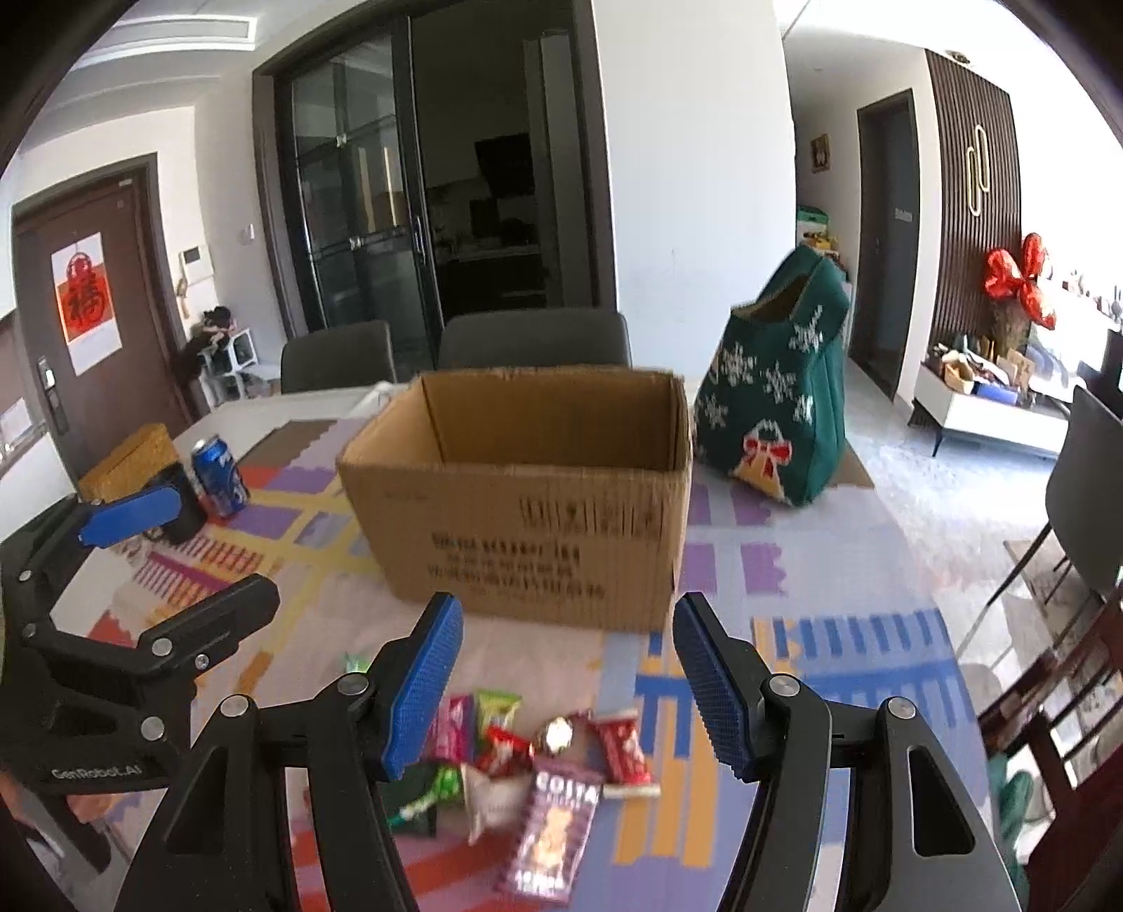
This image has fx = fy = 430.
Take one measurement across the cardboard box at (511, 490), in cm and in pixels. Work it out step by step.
Physical size ≈ 19.4 cm
Edges: (500, 615), (523, 369)
Size in the image = √((523 − 500)² + (615 − 369)²) = 247 px
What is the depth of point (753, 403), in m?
0.368
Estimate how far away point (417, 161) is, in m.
1.190
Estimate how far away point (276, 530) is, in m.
0.433
